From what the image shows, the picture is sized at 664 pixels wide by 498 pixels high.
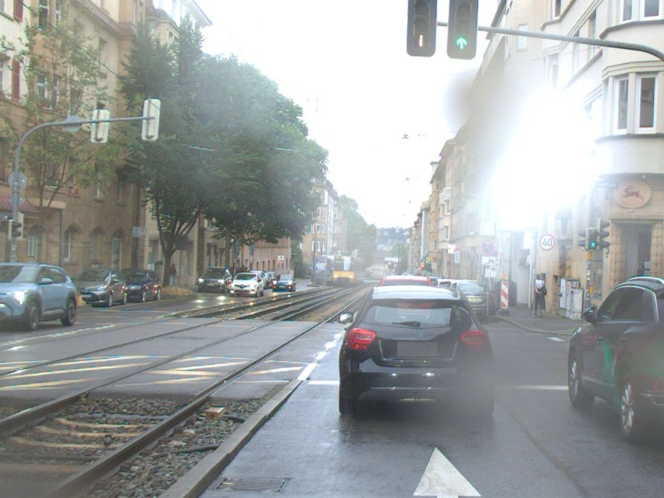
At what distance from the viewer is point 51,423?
1057 cm

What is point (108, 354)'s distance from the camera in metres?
17.1

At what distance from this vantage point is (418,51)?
16.7 metres

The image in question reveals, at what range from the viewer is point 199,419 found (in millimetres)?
10834

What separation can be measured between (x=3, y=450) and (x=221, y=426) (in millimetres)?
2141

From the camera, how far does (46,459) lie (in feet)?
28.6

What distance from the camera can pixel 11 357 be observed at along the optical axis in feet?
52.8

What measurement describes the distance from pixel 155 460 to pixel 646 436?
4551 mm

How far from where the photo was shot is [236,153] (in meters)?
52.0

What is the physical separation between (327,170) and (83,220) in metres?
27.4

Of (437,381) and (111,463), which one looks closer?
(111,463)

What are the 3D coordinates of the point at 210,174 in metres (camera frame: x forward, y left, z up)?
(49.68, 6.06, 3.55)

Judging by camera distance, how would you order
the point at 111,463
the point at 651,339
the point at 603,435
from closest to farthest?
the point at 111,463
the point at 651,339
the point at 603,435

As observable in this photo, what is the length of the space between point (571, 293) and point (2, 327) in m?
19.5

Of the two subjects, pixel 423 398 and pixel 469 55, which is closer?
pixel 423 398

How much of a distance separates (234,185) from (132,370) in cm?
3720

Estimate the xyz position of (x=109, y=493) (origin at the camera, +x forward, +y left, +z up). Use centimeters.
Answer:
(715, 161, -169)

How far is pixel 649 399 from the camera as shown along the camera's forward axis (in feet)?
28.3

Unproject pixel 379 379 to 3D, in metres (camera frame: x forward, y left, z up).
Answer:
(10.18, -0.50, -1.31)

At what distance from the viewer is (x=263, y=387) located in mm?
12917

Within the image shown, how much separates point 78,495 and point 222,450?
1674 mm

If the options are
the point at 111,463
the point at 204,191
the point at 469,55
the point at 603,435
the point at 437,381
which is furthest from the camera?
the point at 204,191

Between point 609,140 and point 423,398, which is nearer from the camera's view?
point 423,398
